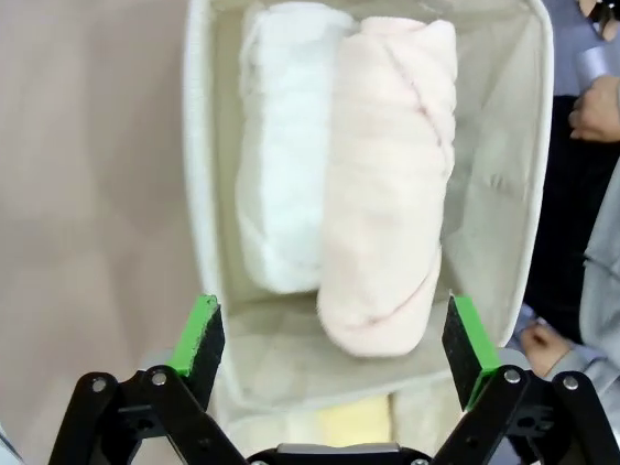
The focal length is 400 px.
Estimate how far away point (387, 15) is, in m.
0.291
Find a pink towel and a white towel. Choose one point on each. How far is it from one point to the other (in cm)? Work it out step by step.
Pink towel: pixel (392, 122), depth ≈ 21.5 cm
White towel: pixel (292, 38), depth ≈ 23.3 cm
Difference in the image plane ≈ 8.4 cm
Depth difference = 23.3 - 21.5 = 1.8 cm
Distance = √(difference in the image plane² + depth difference²) = √(8.4² + 1.8²) = 8.6 cm
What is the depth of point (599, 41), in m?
1.442
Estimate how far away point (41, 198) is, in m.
0.277
